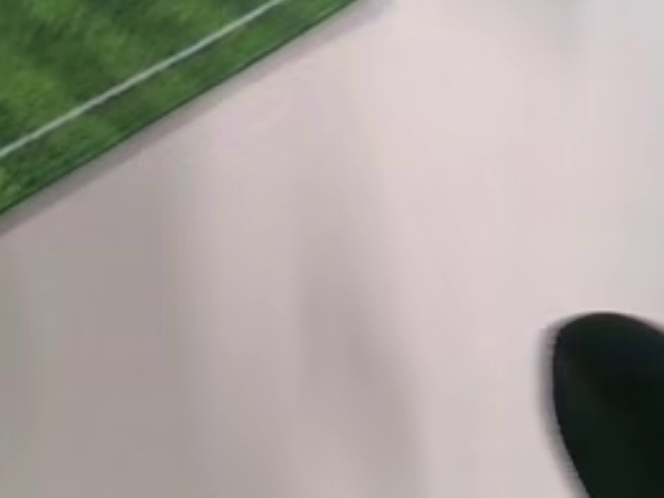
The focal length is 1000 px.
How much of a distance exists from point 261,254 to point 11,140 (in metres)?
0.06

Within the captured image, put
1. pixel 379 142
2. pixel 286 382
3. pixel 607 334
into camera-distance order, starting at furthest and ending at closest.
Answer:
pixel 379 142
pixel 286 382
pixel 607 334

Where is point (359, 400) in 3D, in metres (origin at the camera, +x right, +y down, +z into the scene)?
(0.005, 0.029, 0.190)

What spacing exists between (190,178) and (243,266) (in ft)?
0.09

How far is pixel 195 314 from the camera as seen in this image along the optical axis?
0.648ft

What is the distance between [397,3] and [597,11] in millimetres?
57

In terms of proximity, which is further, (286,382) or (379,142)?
(379,142)

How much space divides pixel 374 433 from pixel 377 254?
0.04 metres

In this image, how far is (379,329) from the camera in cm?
20.2

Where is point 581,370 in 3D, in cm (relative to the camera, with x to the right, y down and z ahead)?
(2.3, 1.1, 9.6)

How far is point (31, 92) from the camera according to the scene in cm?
23.3

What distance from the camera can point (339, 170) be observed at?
0.23 meters

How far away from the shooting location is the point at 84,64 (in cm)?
24.2

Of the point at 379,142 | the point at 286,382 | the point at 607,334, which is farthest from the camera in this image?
the point at 379,142

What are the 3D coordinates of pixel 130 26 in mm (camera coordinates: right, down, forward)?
(-52, -57, 255)

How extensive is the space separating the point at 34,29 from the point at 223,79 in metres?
0.05

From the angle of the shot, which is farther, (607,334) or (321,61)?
(321,61)

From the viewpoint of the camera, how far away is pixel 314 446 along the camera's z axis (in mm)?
182

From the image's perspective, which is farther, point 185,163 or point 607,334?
point 185,163

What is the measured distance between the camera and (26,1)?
256 millimetres

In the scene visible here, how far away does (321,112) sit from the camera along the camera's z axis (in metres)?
0.24

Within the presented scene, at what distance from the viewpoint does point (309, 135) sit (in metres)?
0.24

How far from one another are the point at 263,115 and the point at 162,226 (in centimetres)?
4.4
